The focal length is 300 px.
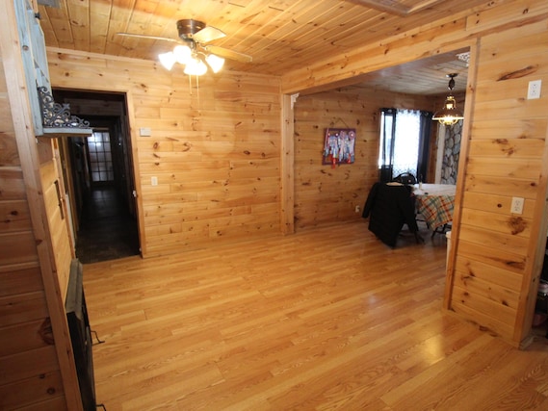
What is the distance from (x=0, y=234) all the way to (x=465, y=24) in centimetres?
308

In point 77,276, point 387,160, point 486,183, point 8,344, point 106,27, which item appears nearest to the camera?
point 8,344

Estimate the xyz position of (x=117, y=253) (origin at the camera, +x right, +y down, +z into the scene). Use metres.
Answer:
(-2.18, 0.67, 4.22)

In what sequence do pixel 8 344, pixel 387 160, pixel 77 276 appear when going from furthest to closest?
pixel 387 160 → pixel 77 276 → pixel 8 344

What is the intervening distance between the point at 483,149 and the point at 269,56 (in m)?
2.43

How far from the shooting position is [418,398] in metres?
1.73

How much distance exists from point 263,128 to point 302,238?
1821 mm

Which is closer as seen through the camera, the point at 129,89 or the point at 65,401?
the point at 65,401

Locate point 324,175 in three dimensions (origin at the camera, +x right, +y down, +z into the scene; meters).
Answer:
(0.91, -0.54, 5.36)

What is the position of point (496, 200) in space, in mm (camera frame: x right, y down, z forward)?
(1641, -36, 2144)

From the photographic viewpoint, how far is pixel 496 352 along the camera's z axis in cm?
208

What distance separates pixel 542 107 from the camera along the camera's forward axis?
6.10 feet

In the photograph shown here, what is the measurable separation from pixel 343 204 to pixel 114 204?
19.1ft

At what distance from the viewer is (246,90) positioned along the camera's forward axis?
432 centimetres

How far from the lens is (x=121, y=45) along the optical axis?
312cm

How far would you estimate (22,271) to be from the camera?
1.28m

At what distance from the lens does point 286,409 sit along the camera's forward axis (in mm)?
1690

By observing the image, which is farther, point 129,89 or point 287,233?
point 287,233

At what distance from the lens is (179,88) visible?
12.8 feet

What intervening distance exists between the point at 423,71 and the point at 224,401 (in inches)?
184

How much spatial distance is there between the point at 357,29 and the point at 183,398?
3076 millimetres

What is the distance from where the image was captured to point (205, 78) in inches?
159

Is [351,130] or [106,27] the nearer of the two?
[106,27]
